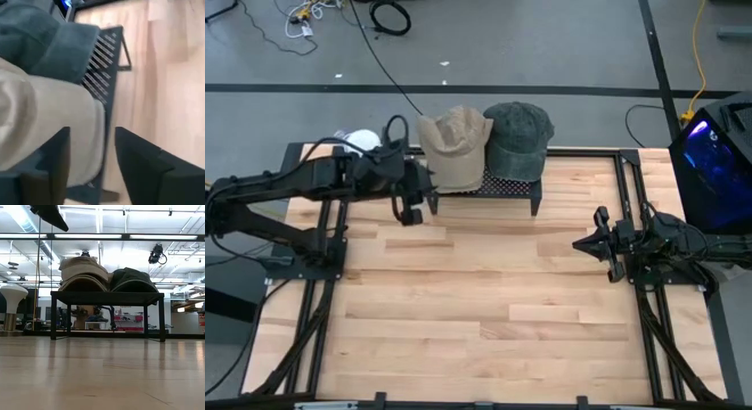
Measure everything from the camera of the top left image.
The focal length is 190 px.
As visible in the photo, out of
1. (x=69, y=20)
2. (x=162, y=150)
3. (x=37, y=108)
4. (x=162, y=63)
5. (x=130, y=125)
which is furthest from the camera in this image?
(x=69, y=20)

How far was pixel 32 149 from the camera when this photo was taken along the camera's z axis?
0.20 m

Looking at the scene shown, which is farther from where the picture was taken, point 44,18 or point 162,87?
point 162,87

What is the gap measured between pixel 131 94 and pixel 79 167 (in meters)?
0.27

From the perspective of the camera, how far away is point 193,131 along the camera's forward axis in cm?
37.5

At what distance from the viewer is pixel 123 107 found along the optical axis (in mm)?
439

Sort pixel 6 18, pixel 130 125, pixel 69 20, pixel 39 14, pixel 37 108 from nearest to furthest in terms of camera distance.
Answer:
pixel 37 108
pixel 6 18
pixel 39 14
pixel 130 125
pixel 69 20

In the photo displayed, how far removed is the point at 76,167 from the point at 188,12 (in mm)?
498

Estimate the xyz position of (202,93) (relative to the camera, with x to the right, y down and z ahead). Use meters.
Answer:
(0.202, -0.018, 0.404)

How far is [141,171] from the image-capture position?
0.07 m

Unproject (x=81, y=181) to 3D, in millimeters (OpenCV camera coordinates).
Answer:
(-28, 105, 239)

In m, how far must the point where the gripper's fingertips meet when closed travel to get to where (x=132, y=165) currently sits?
0.03

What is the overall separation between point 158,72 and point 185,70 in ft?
0.18

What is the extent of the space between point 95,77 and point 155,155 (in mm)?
265

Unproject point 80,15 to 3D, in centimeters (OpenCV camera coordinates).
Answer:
(-7.9, -31.2, 65.4)

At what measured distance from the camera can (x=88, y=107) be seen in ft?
0.74

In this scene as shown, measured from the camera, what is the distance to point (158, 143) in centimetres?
38.2

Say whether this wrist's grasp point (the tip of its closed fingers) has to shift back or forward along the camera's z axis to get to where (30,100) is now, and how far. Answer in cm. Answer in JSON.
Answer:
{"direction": "forward", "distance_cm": 10.2}

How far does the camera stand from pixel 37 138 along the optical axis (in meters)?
0.20

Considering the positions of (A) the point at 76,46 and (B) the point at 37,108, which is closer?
(B) the point at 37,108

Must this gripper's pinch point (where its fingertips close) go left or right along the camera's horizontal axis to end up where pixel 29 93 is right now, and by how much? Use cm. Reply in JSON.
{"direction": "left", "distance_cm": 8.4}

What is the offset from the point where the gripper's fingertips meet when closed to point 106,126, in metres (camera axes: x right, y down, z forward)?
(0.011, 0.016, 0.169)

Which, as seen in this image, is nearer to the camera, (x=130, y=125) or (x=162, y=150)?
(x=162, y=150)

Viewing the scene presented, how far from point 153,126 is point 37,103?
0.27 meters

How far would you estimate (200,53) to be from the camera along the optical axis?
17.63 inches

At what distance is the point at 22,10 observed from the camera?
12.02 inches

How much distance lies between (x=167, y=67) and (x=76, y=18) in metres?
0.38
